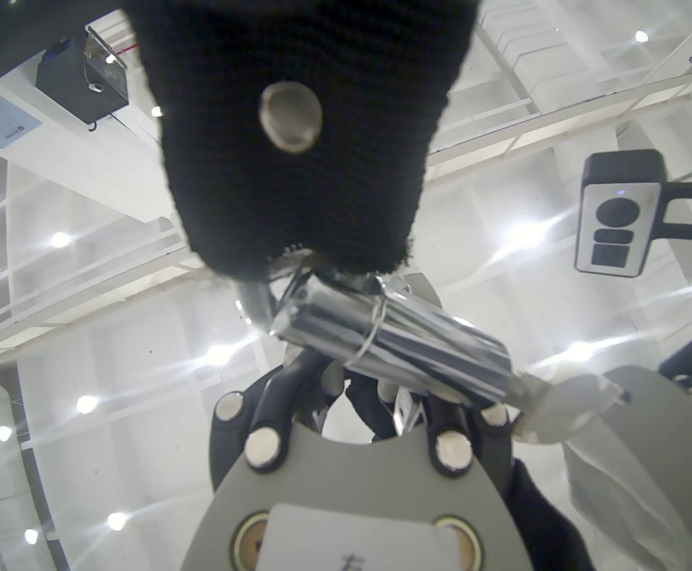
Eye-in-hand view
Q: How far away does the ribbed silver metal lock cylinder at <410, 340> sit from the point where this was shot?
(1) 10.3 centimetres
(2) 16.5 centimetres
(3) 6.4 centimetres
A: (3)
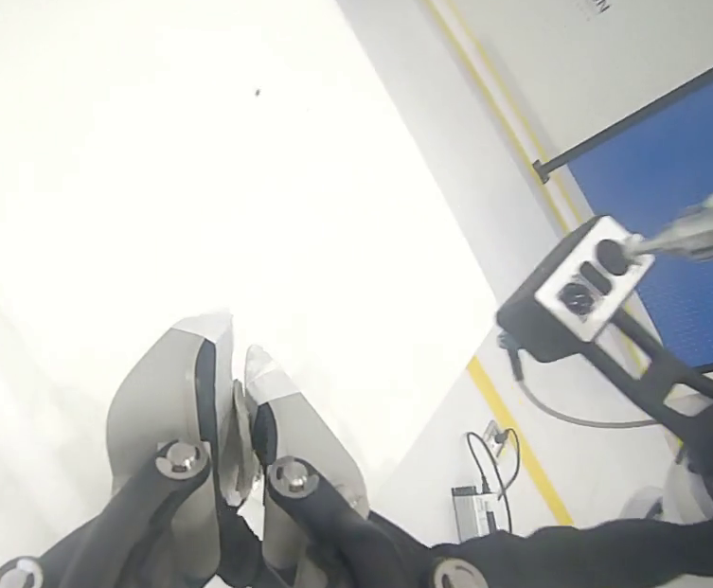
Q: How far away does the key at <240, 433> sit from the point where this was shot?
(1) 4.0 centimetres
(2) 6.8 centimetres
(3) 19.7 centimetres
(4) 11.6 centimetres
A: (4)
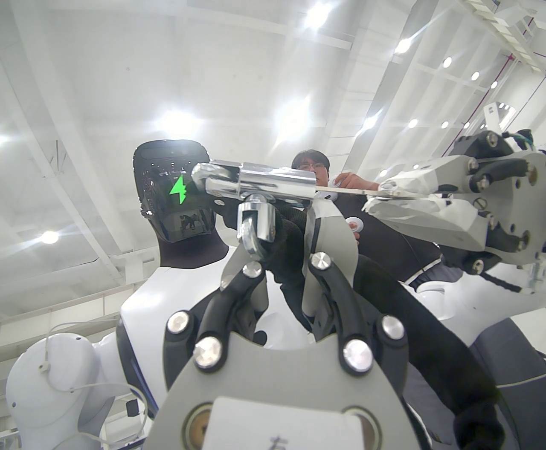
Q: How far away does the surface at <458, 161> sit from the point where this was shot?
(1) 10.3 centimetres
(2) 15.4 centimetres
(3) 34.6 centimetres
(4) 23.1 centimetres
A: (1)
